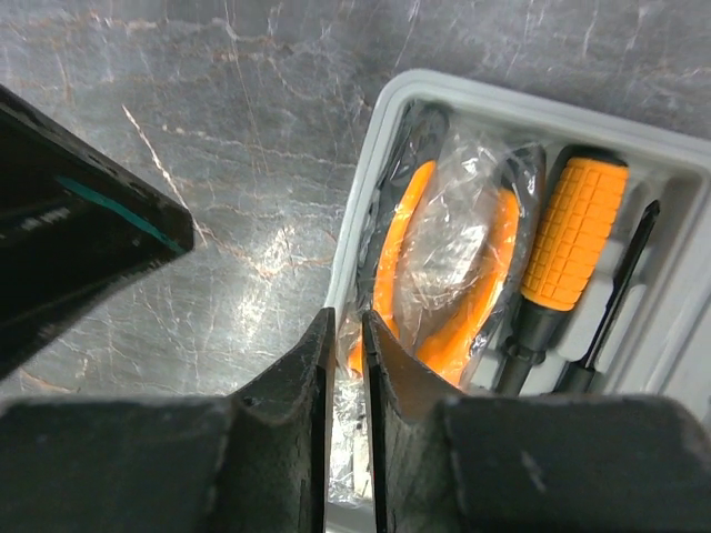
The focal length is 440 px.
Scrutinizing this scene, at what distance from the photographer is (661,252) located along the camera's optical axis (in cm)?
15.0

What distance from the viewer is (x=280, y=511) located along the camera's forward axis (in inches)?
2.36

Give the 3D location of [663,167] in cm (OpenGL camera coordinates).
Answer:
(10.4, 3.4, -14.5)

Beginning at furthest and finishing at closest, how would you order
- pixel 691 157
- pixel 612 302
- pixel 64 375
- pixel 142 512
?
pixel 64 375, pixel 612 302, pixel 691 157, pixel 142 512

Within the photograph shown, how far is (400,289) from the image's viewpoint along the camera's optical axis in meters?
0.165

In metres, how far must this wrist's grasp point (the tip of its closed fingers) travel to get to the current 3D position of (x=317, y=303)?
0.048

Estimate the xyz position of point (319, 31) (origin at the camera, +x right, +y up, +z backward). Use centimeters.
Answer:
(-1.3, 9.2, -16.7)

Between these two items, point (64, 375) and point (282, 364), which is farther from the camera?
point (64, 375)

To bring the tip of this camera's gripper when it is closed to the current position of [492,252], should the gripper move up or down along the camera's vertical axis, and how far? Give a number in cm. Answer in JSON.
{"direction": "up", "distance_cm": 2.3}

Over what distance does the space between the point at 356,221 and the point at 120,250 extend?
0.259ft

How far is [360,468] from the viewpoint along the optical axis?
0.627 ft

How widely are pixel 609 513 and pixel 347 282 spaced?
0.137 m

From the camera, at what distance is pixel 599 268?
6.25 inches

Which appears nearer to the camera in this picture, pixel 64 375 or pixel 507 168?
pixel 507 168

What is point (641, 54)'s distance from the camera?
0.154m

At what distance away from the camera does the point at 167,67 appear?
0.179m

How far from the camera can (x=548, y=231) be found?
15.4 cm

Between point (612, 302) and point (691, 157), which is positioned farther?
point (612, 302)

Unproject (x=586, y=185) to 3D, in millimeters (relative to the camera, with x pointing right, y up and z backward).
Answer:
(78, 28, -145)

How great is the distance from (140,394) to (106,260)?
0.478 ft

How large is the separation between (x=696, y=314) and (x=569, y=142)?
0.075m

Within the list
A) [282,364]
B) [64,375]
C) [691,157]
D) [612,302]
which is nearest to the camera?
[282,364]

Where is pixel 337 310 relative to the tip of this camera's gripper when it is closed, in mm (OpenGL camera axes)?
(-4, 1, -17)

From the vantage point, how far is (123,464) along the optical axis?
0.104ft

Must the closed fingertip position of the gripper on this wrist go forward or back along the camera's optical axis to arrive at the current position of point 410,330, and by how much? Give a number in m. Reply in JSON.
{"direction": "forward", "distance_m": 0.021}

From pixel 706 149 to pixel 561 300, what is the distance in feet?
0.212
